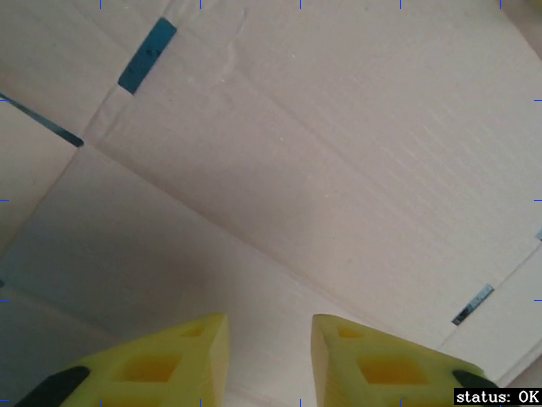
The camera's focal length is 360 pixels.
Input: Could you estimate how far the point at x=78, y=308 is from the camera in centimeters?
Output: approximately 9.3 centimetres
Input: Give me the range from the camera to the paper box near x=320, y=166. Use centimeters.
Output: approximately 10.2 centimetres
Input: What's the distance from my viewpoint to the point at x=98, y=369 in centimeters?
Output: approximately 6.3 centimetres
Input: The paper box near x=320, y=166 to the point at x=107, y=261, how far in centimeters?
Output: approximately 6.3 centimetres
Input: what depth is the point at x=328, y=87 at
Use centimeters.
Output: approximately 9.5 centimetres
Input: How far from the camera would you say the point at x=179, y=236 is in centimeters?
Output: approximately 9.7 centimetres
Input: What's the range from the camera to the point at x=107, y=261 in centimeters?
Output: approximately 9.2 centimetres
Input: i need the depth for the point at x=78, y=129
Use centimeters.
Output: approximately 8.3 centimetres
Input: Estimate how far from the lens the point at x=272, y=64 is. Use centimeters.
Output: approximately 9.0 centimetres
